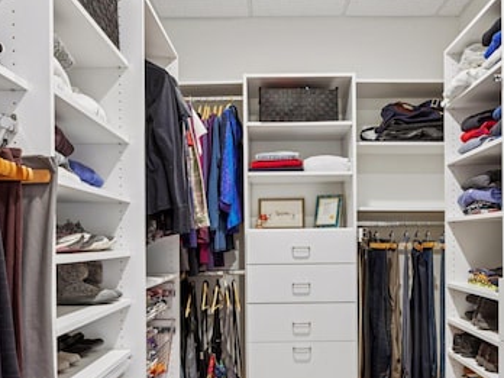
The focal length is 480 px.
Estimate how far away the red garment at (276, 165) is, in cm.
273.2
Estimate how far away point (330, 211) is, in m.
2.95
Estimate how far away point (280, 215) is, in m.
2.98
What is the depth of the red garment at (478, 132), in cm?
216.3
